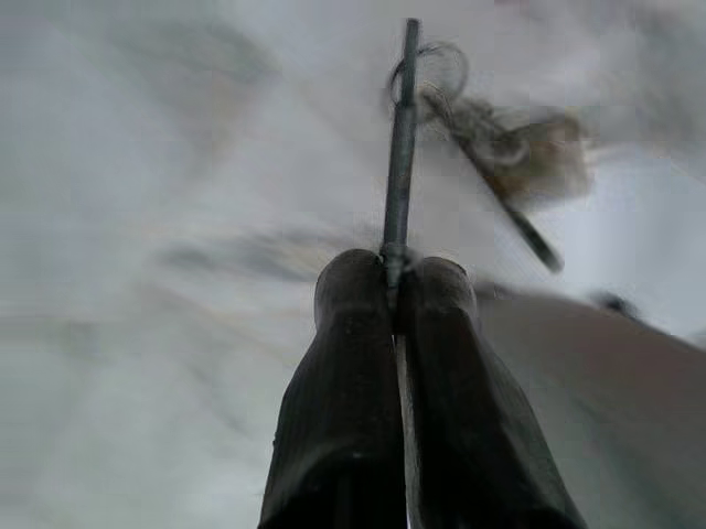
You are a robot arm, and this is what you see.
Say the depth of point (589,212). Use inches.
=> 25.1
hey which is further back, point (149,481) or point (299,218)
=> point (149,481)
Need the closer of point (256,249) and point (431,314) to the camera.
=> point (431,314)
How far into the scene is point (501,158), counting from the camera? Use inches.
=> 25.1
